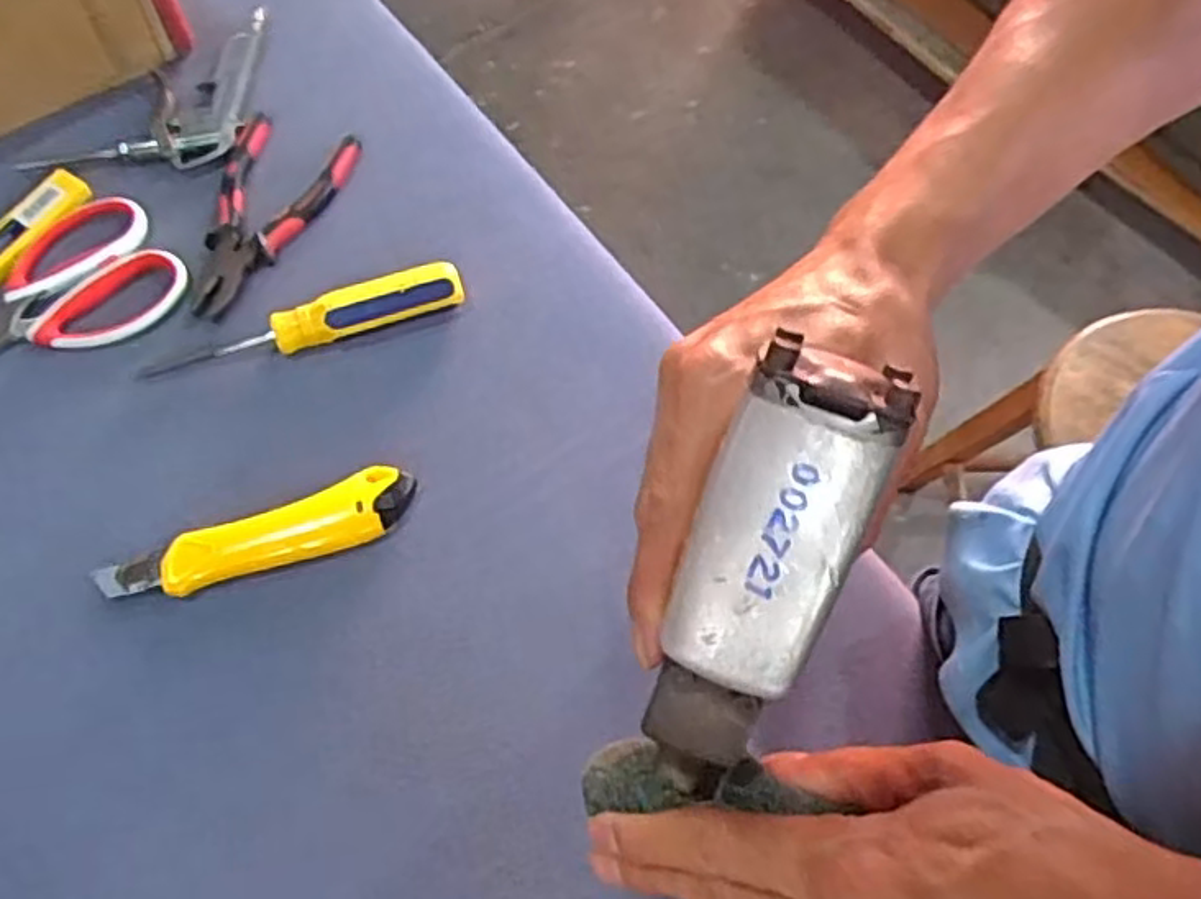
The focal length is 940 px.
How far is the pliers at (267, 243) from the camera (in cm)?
59.3
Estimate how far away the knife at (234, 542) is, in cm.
51.1
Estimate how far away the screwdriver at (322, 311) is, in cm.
55.8
